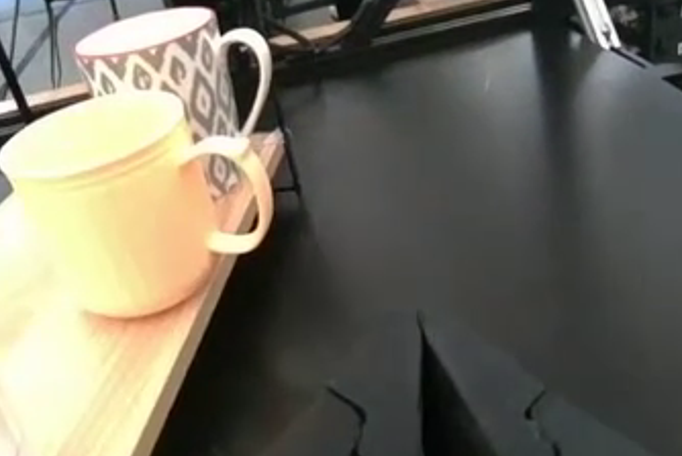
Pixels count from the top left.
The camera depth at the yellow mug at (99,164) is 27.3 cm.
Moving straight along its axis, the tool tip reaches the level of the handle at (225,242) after 20.7 cm.
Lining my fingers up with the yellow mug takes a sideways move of 11.7 cm left.
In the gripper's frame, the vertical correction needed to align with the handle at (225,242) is 6.3 cm down.
